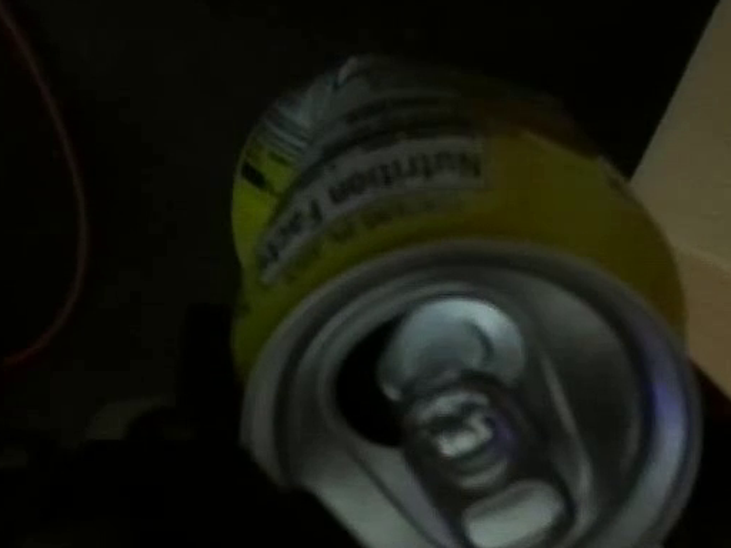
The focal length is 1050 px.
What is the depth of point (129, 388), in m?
0.31
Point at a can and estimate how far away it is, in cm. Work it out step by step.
Position in the image: (464, 364)
Edge pixels: (234, 325), (680, 325)
Span in pixels = 680 − 234 = 446 px
Real span ≈ 5.5 cm
Depth = focal length × real span / span in pixels = 1050 × 5.5 / 446 = 12.9 cm
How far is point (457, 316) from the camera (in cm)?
13.0
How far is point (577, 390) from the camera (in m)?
0.13
